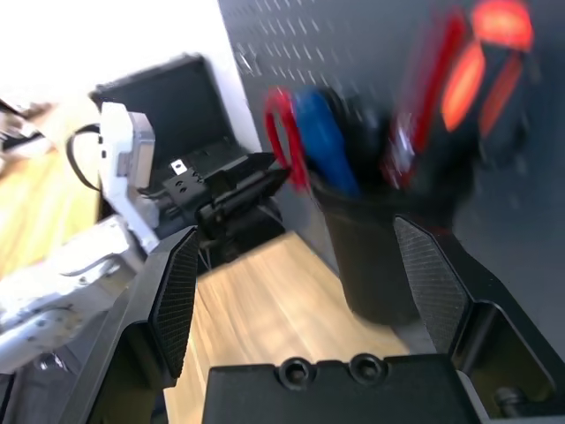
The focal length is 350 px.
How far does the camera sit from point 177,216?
280 millimetres

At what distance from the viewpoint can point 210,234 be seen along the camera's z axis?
29.8cm
